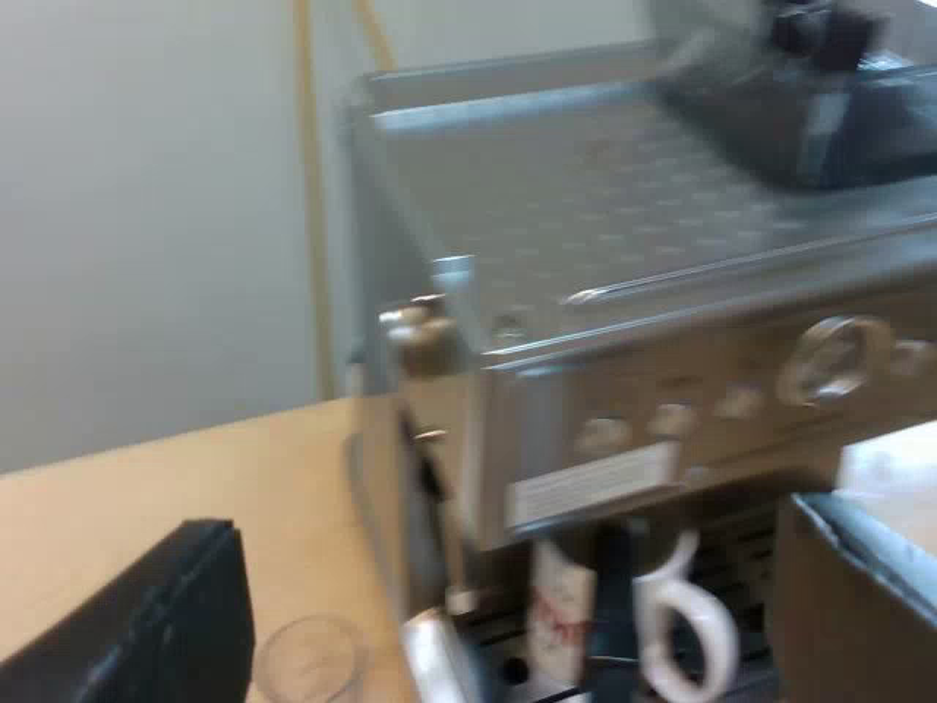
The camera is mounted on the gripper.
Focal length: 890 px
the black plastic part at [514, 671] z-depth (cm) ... 50.7
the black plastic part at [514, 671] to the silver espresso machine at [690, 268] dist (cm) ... 27.9
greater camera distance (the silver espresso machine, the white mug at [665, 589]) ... white mug
